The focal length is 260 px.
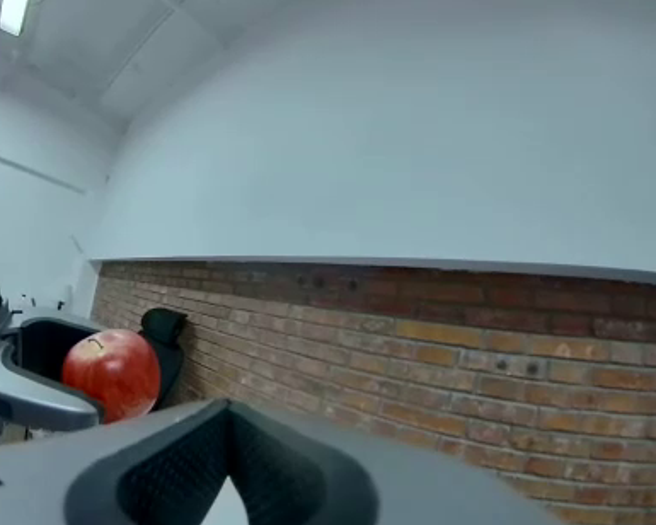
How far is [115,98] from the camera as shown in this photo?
66.71 inches

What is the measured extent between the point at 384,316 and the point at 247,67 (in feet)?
4.686

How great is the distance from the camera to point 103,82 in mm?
1489

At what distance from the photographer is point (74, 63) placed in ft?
3.898

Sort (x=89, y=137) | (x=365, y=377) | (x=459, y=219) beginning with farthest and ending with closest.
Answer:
(x=89, y=137) > (x=365, y=377) > (x=459, y=219)

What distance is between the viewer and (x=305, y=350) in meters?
0.840

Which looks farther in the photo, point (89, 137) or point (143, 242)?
point (89, 137)

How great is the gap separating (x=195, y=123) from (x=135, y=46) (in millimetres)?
1038

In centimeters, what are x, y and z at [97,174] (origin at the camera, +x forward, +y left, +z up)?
(180.4, 216.7, 93.5)

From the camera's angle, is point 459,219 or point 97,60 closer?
point 459,219

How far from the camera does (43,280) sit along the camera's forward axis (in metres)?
1.347

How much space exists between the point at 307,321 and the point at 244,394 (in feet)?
1.269

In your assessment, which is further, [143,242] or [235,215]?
[143,242]

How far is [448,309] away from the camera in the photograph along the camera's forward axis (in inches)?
28.08

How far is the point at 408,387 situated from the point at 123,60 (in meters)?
2.778

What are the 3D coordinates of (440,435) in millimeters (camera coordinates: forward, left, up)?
(621, -325, -443)

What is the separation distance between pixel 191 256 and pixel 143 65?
1.876m

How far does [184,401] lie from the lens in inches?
38.55

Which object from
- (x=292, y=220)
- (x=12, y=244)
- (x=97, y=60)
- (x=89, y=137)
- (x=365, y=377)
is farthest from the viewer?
(x=89, y=137)

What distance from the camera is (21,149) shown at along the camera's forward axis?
1.107 m

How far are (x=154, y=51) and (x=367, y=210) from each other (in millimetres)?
2123

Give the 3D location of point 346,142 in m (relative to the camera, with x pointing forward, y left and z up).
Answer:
(0.815, -0.073, 0.381)

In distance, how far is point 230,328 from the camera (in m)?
0.991
